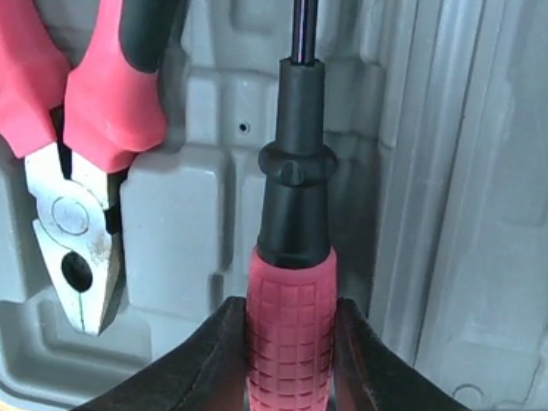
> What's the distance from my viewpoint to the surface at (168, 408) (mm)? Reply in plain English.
The surface at (168, 408) is at a depth of 79 millimetres.
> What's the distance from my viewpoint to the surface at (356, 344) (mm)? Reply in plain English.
The surface at (356, 344) is at a depth of 107 millimetres.
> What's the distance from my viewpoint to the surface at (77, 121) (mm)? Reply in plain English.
The surface at (77, 121) is at a depth of 138 millimetres.
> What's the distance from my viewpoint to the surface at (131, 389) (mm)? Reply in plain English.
The surface at (131, 389) is at a depth of 87 millimetres.
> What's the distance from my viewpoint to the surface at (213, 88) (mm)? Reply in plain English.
The surface at (213, 88) is at a depth of 139 millimetres.
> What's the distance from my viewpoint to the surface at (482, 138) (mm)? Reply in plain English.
The surface at (482, 138) is at a depth of 118 millimetres.
